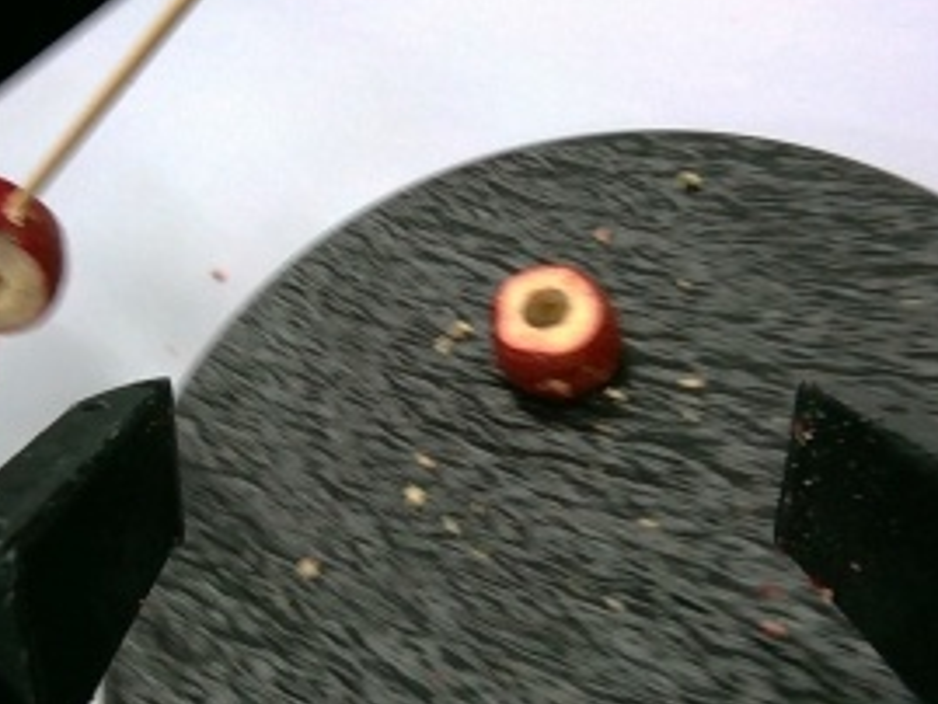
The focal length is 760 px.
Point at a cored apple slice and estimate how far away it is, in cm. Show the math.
Location: (556, 339)
Edge pixels: (556, 266), (556, 399)
Apparent size = 399 - 266 = 133 px
True size ≈ 3.0 cm
Distance from the camera = focal length · true size / apparent size = 760 · 3.0 / 133 = 17.1 cm
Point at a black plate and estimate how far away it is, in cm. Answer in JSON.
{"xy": [521, 636], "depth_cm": 15.2}
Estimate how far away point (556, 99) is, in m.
0.26
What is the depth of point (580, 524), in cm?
16.1
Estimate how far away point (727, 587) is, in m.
0.14
